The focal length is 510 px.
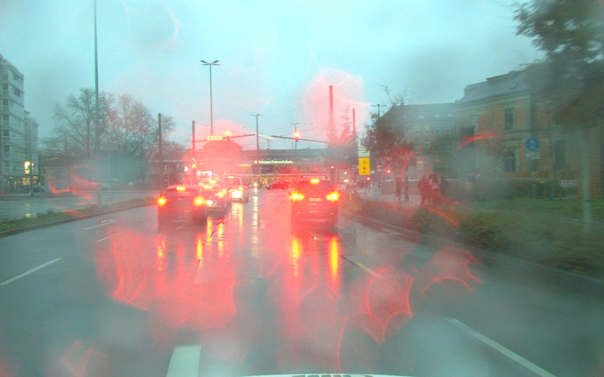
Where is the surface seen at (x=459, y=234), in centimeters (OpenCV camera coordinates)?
(396, 110, 1282)

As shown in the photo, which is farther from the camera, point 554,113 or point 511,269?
point 511,269

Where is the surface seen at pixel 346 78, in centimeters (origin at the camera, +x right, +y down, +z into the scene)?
(229, -545, 2646)

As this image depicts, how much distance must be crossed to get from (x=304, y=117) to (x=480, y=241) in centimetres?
1618

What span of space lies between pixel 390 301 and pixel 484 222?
1438 centimetres

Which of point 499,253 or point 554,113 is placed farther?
point 499,253

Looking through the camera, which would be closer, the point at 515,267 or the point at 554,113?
the point at 554,113

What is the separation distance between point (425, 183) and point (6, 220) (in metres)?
20.0

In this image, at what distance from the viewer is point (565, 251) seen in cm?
904

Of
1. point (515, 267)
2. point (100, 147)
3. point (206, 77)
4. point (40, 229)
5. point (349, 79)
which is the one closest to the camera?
point (515, 267)

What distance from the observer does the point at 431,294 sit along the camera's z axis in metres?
7.25

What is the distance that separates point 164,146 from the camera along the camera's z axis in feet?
164

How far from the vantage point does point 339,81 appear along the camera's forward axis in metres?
26.5

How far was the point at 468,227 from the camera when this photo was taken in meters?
12.5

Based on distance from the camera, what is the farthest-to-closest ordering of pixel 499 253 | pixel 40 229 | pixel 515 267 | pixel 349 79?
pixel 349 79
pixel 40 229
pixel 499 253
pixel 515 267

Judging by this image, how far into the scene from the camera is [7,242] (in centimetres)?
1351

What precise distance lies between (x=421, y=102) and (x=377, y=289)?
9.43 m

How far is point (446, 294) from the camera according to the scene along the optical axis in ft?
23.9

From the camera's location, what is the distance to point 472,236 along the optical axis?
12237 mm

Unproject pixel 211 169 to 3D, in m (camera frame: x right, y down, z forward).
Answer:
(-8.96, -1.78, 50.94)

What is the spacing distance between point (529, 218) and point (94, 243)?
1065 centimetres

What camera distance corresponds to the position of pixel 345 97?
26643 millimetres

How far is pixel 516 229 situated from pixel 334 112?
17.1 m
